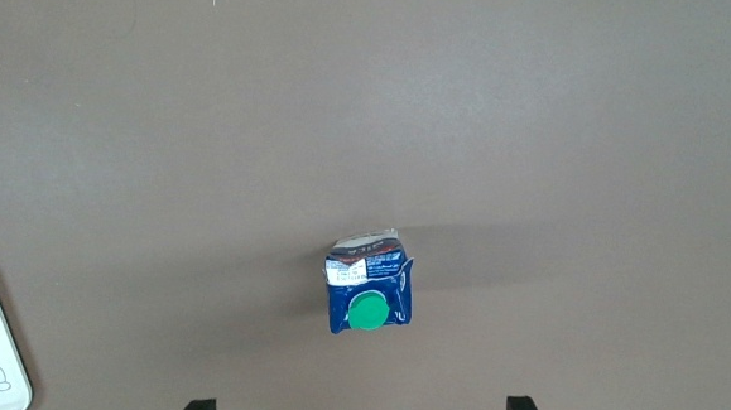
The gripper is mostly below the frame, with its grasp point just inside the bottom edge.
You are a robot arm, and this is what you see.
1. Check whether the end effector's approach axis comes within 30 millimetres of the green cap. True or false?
false
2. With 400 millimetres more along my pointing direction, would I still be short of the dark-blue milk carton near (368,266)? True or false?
false
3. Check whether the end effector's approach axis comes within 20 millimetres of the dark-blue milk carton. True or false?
true
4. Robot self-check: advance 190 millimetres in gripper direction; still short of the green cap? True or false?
true
